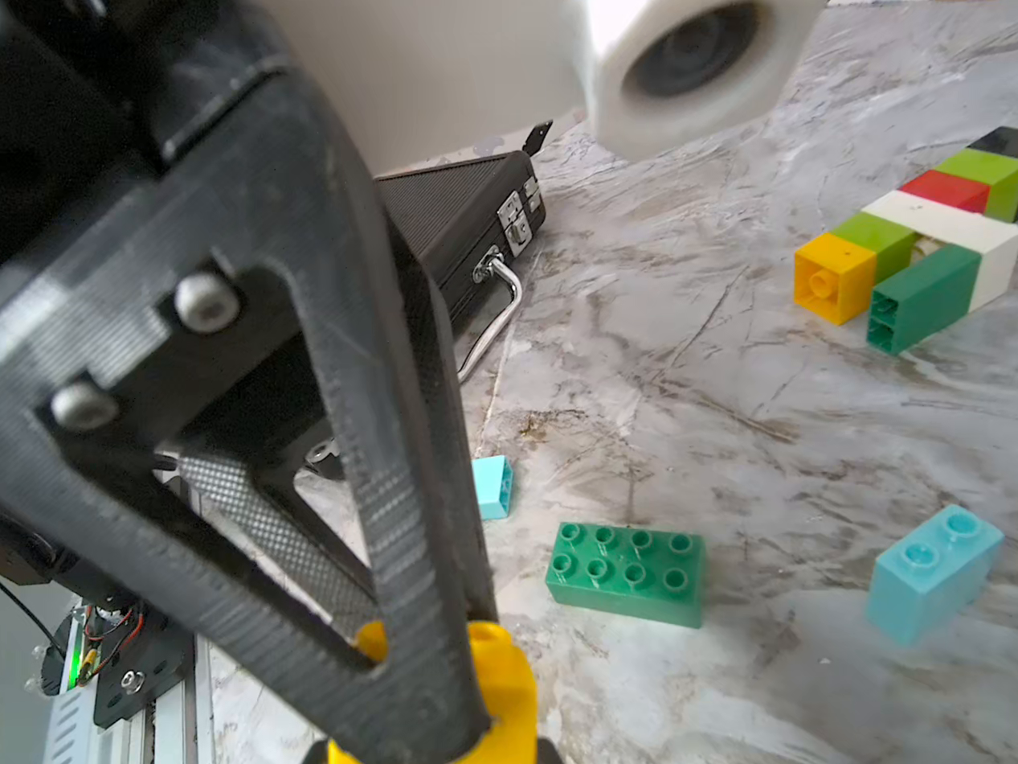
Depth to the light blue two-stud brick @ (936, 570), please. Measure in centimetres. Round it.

17 cm

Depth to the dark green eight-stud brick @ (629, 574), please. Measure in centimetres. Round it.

24 cm

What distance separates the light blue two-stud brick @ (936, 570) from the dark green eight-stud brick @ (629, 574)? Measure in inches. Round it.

4 in

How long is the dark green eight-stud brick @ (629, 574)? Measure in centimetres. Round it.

6 cm

